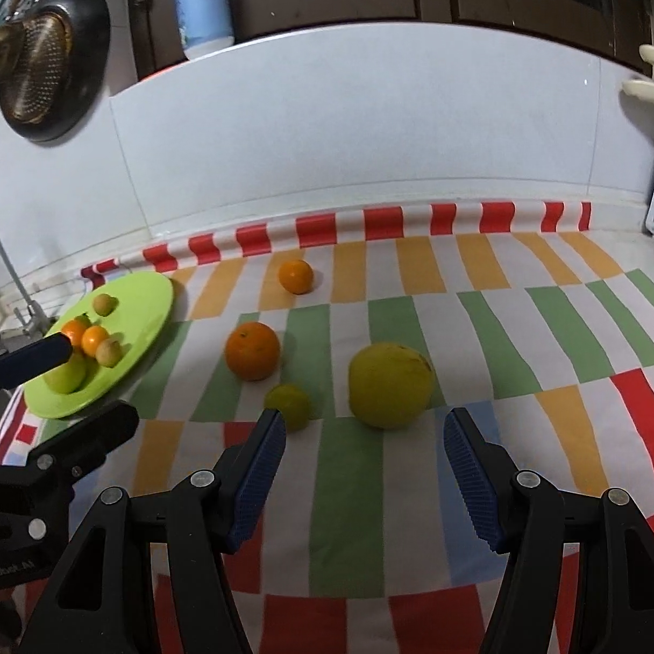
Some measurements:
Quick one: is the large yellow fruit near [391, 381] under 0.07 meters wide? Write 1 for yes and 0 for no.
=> 1
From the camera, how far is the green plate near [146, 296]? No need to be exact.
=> 0.32 meters.
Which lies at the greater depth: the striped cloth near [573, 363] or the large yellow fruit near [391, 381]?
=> The striped cloth.
